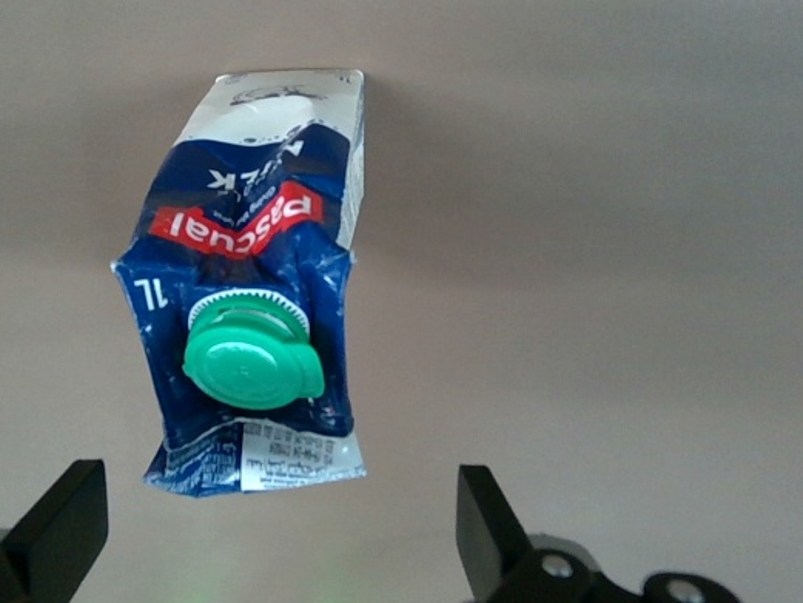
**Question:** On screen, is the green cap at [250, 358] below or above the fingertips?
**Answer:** above

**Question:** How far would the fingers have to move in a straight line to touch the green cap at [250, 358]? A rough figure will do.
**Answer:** roughly 4 centimeters

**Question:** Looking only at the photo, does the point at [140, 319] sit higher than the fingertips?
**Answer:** yes

